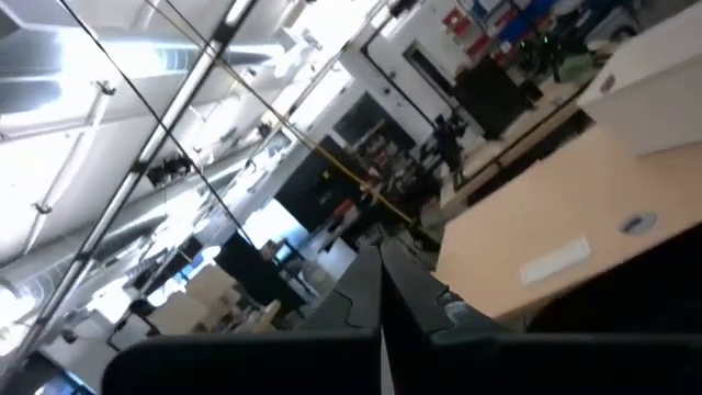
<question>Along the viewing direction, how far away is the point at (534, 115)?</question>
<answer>That's 1.89 m.</answer>
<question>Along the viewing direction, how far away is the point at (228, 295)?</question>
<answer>That's 2.09 m.</answer>
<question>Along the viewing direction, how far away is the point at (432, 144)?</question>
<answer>That's 2.47 m.</answer>
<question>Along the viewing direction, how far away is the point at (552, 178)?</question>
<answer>That's 1.23 m.</answer>
